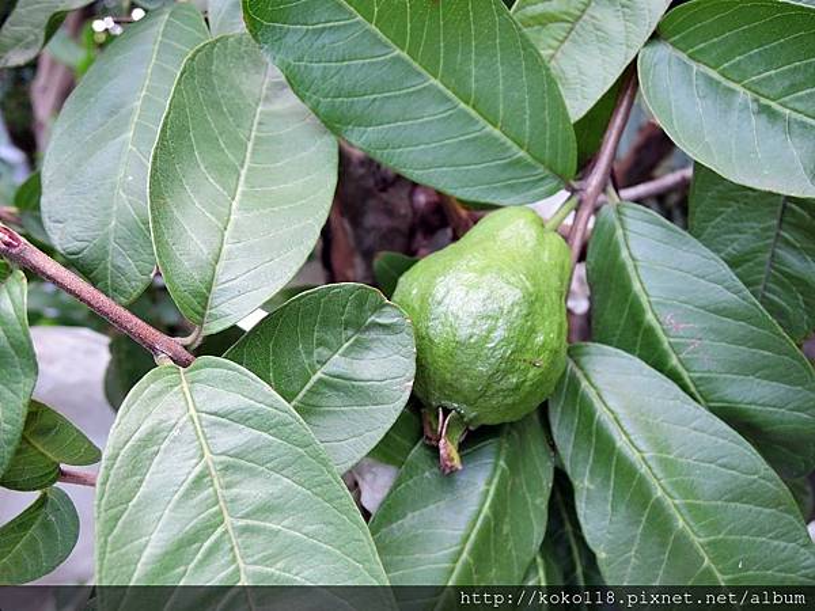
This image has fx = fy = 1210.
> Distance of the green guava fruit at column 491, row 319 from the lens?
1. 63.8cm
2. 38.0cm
2. 38.0cm
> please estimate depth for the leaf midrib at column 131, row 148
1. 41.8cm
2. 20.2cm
1. 41.8cm
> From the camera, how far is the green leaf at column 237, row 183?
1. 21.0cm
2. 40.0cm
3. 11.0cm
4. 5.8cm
2. 40.0cm
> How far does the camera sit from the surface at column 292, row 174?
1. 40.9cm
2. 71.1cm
1. 40.9cm
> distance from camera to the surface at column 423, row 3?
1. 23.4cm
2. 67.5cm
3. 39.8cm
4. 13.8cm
3. 39.8cm
